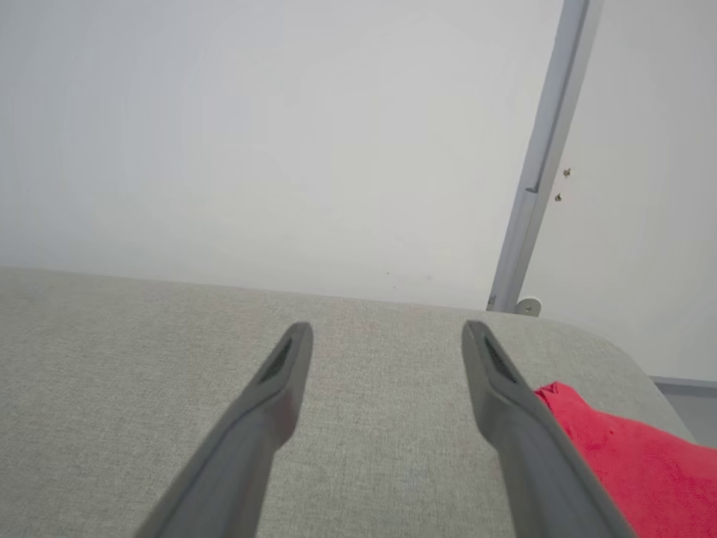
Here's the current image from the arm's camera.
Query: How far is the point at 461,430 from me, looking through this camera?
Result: 10.6 inches
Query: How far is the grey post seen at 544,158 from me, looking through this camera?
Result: 19.3 inches
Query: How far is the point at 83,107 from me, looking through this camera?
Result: 19.4 inches
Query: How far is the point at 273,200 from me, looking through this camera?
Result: 21.4 inches
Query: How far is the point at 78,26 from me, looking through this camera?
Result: 17.5 inches
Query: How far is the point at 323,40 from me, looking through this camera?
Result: 17.2 inches
